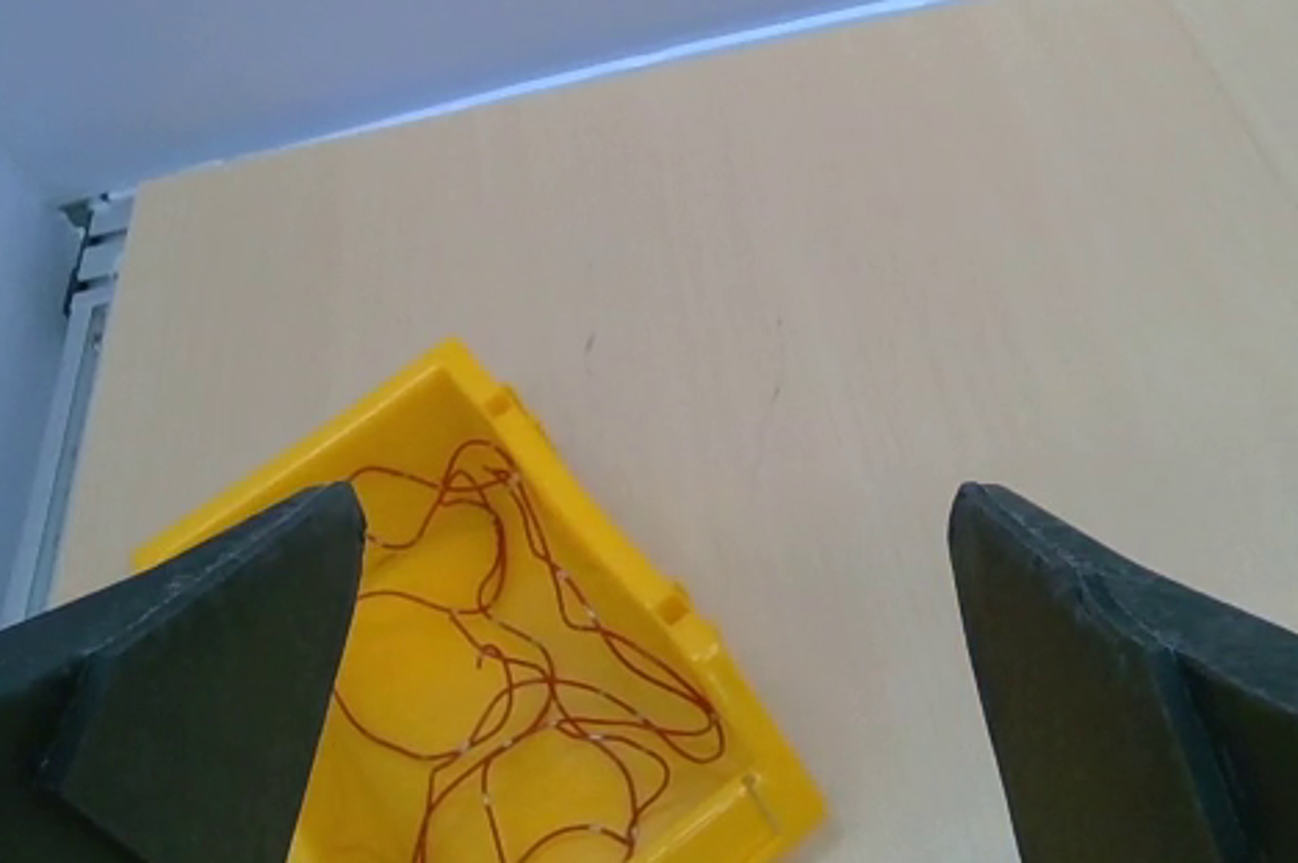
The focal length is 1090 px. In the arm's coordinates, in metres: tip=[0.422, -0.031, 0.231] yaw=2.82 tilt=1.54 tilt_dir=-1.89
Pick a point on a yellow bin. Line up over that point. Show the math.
Yellow bin: pixel (496, 856)
Where the gripper would land: (785, 844)
Gap right in the image ≈ -0.091 m
Gap up in the image ≈ 0.007 m
Image right, in the arm's axes = (cos(yaw), sin(yaw)) = (cos(2.82), sin(2.82)) = (-0.949, 0.316)
Image up, in the arm's axes = (-sin(yaw), cos(yaw)) = (-0.316, -0.949)
Move = gap right · image right + gap up · image up = -0.091 · (-0.949, 0.316) + 0.007 · (-0.316, -0.949) = (0.084, -0.035) m
Target = tip + move = (0.422, -0.031) + (0.084, -0.035) = (0.506, -0.066) m
Length of the move = √(0.084² + (-0.035)²) = 0.091 m
Lined up to begin with (within 0.02 m)? 0.091 ≥ 0.02, so no
